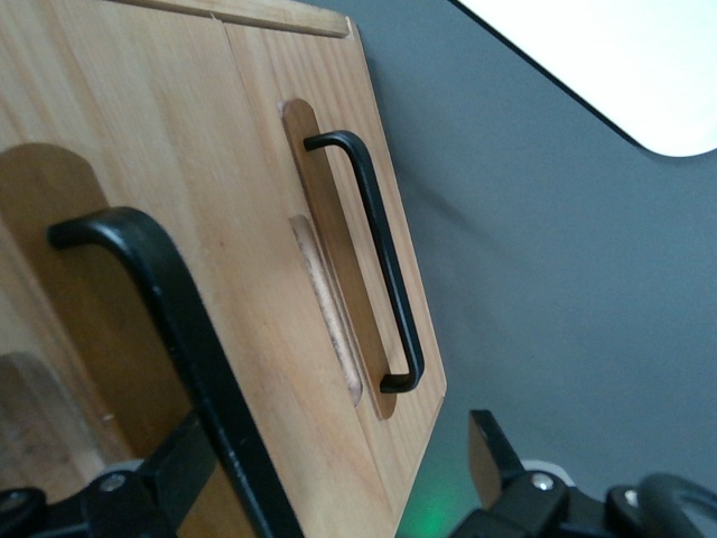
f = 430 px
The bottom drawer @ (280, 100) lies at roughly twenty-three centimetres from the camera.
In camera coordinates, the spot at pixel (494, 61) has a depth of thirty centimetres.
Straight-line distance, the bottom drawer @ (280, 100) to the spot at pixel (683, 33): twenty-four centimetres.
The picture puts the spot at pixel (425, 339) at a depth of thirty-eight centimetres.
The z-distance from the camera to the spot at pixel (683, 33) is twenty-six centimetres.
Of the spot at pixel (584, 71) and the spot at pixel (54, 118), the one nearer the lens is the spot at pixel (54, 118).
Measured from the camera, the closer of the spot at pixel (100, 391) and the spot at pixel (303, 517) is the spot at pixel (100, 391).
